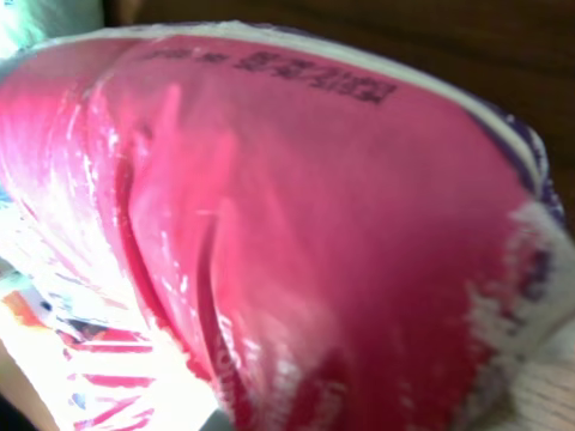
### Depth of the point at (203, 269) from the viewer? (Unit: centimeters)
6.0 centimeters.

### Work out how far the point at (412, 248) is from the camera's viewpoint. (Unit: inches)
2.0 inches.

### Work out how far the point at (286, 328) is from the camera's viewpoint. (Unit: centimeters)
5.5 centimeters.

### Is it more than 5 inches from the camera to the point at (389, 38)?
No.

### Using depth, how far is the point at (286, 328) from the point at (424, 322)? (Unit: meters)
0.019 meters.

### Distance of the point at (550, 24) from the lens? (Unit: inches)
2.5 inches.

